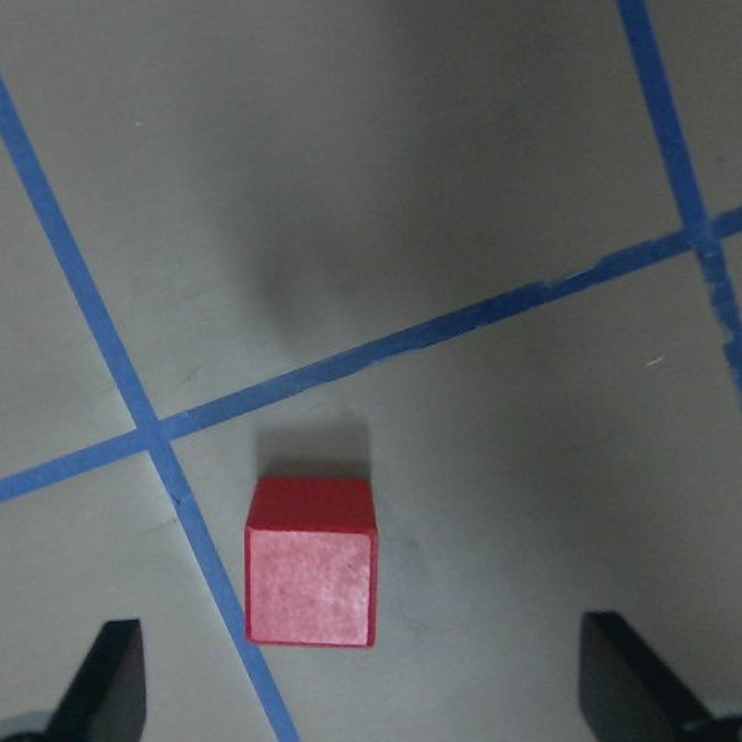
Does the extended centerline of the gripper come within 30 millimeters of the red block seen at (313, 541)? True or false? true
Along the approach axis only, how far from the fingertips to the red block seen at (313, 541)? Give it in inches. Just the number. 4.1
